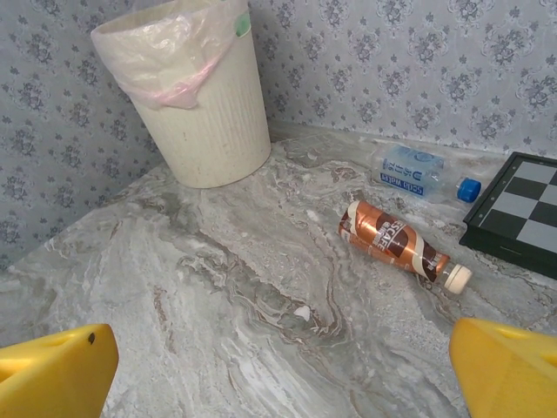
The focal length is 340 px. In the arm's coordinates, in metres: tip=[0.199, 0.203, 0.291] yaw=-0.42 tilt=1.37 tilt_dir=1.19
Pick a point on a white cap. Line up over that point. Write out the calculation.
White cap: pixel (461, 274)
Going straight down, the gripper lands: below the image
Gap right in the image ~ 0.156 m
Gap up in the image ~ 0.201 m
Image right, in the arm's axes = (cos(yaw), sin(yaw)) = (cos(-0.42), sin(-0.42)) = (0.913, -0.408)
Image up, in the arm's axes = (-sin(yaw), cos(yaw)) = (0.408, 0.913)
Move = gap right * image right + gap up * image up = 0.156 * (0.913, -0.408) + 0.201 * (0.408, 0.913) = (0.224, 0.120) m
Target = tip + move = (0.199, 0.203) + (0.224, 0.120) = (0.423, 0.323) m
Distance to move = sqrt(0.224**2 + 0.120**2) = 0.254 m
Lined up already (within 0.02 m)? 0.254 >= 0.02, so no
